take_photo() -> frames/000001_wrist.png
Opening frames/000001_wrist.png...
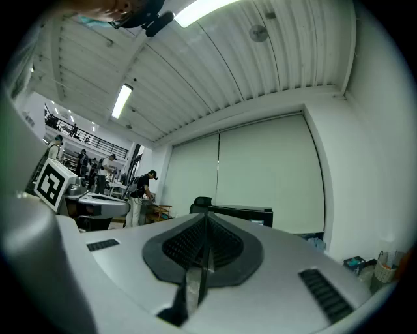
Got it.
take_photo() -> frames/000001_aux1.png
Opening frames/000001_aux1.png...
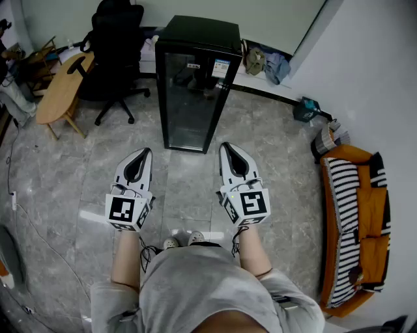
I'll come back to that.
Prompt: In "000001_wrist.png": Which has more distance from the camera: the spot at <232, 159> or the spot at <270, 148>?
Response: the spot at <232, 159>

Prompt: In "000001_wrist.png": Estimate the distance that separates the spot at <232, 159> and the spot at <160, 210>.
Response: approx. 6.3 ft

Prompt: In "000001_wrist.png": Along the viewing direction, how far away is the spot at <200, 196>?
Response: approx. 6.5 ft

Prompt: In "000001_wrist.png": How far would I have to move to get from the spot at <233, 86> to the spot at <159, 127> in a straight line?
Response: approx. 7.7 ft

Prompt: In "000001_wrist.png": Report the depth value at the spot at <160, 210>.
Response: approx. 6.4 ft

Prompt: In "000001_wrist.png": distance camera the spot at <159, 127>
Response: approx. 9.0 ft

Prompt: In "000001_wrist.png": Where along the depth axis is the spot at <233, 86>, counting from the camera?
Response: approx. 4.9 ft

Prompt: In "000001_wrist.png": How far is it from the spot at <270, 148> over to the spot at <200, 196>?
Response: approx. 5.3 ft

